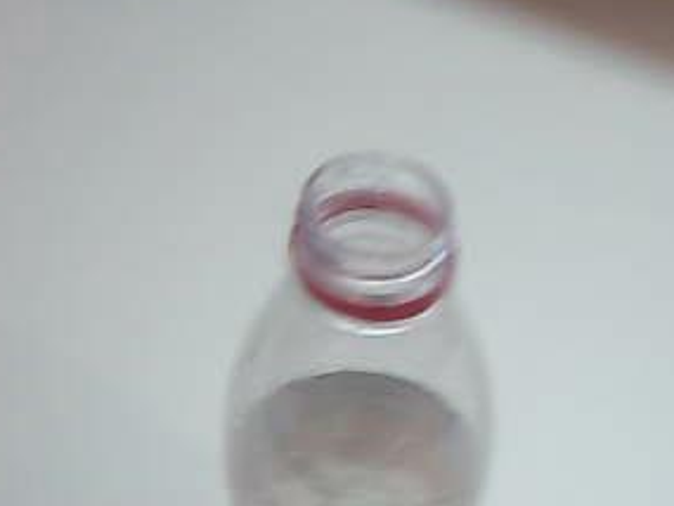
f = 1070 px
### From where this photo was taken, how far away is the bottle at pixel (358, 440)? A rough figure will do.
0.24 m

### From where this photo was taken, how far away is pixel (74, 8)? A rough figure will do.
0.60 m

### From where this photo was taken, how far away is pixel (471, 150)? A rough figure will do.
0.55 m

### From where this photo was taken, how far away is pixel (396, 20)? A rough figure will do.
0.61 m

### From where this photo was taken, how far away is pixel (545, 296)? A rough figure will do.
0.48 m

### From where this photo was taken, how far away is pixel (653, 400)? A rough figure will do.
0.45 m

